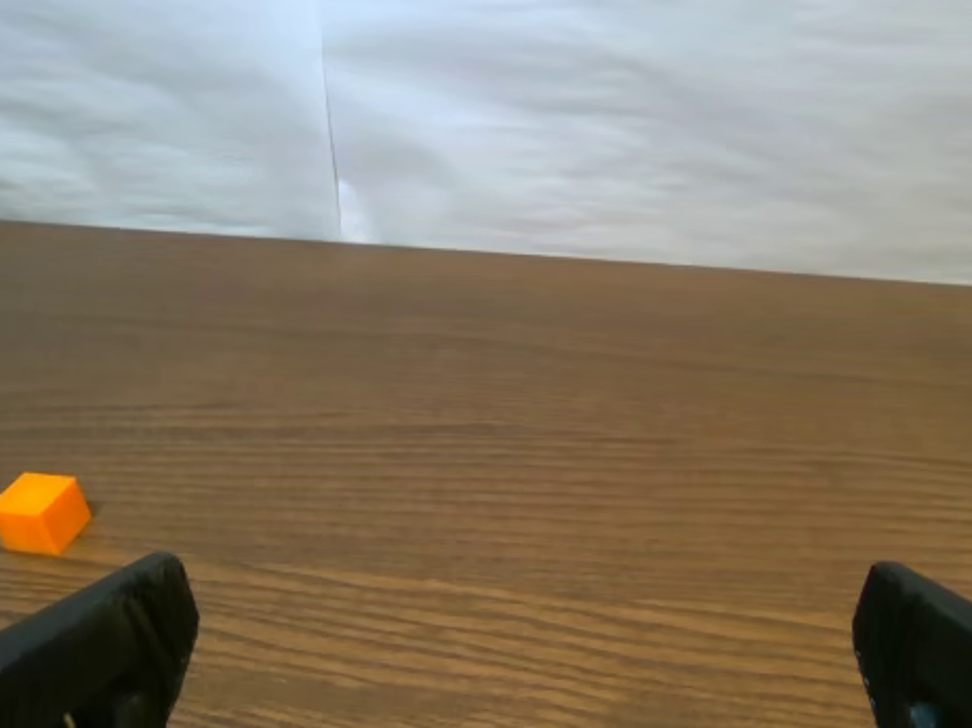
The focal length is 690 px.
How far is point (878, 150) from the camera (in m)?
0.56
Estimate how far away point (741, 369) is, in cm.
48.0
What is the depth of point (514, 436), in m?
0.41
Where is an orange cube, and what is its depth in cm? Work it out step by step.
Location: (38, 512)
Edge pixels: (7, 547), (77, 477)
Span in the image = sqrt((77 - 7)^2 + (547 - 477)^2) = 99 px
Actual span: about 4.4 cm
Distance from the camera = focal length * actual span / span in the image = 690 * 4.4 / 99 = 30.7 cm
